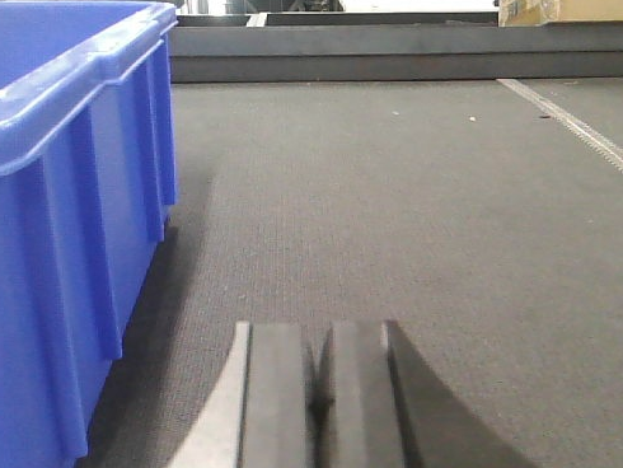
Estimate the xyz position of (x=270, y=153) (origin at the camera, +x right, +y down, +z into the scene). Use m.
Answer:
(-0.045, -0.087, 0.673)

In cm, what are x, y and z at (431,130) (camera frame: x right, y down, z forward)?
(14.2, -12.3, 73.8)

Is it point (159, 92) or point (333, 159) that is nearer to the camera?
point (159, 92)

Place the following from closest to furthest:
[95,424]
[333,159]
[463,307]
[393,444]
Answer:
[393,444], [95,424], [463,307], [333,159]

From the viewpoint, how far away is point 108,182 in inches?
12.48

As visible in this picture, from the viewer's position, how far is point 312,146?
0.692 meters

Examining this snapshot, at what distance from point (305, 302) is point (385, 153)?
298 millimetres

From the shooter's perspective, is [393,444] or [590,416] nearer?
[393,444]

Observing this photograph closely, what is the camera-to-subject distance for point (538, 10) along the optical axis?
972 mm

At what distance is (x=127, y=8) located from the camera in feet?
1.481

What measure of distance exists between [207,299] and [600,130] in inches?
21.06

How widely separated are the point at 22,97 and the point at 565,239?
0.406 m

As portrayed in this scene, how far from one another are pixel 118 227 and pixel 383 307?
0.565 ft

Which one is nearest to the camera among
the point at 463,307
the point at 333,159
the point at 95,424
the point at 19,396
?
the point at 19,396

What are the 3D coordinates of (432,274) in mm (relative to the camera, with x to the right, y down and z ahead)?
(85, 28, 444)

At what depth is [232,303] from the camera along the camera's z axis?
0.414m

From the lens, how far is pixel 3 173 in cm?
18.7

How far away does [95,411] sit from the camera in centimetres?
32.6

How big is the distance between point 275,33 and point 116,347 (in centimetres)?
68.7

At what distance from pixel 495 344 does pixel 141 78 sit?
26.4 cm

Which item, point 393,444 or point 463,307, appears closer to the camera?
point 393,444

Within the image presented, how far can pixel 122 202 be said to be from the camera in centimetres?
34.8

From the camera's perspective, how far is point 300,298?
0.417 m
